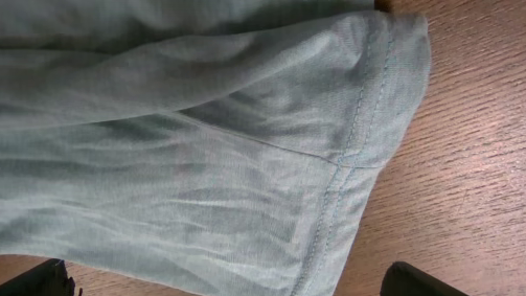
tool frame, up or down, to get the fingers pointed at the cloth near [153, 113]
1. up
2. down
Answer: 1.
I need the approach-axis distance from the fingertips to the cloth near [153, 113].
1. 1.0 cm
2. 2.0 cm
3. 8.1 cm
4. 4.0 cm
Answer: 3.
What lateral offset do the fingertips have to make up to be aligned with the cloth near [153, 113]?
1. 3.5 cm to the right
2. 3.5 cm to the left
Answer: 2.
